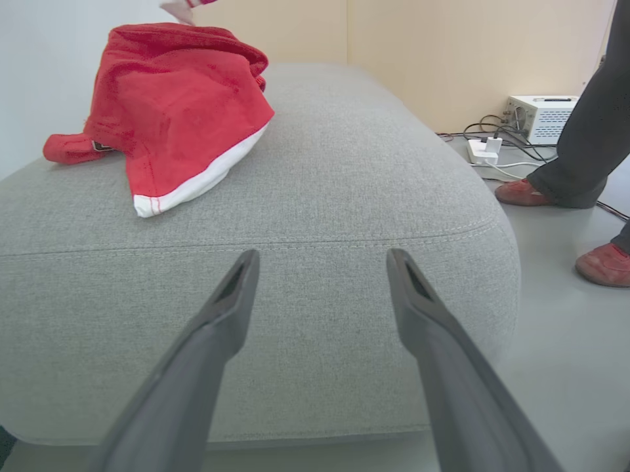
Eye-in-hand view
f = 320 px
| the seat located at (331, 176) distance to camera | 10.4 in. |
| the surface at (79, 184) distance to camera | 10.8 in. |
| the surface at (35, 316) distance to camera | 8.7 in. |
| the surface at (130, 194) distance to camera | 10.3 in. |
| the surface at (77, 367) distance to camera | 9.0 in. |
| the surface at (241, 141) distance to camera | 10.4 in. |
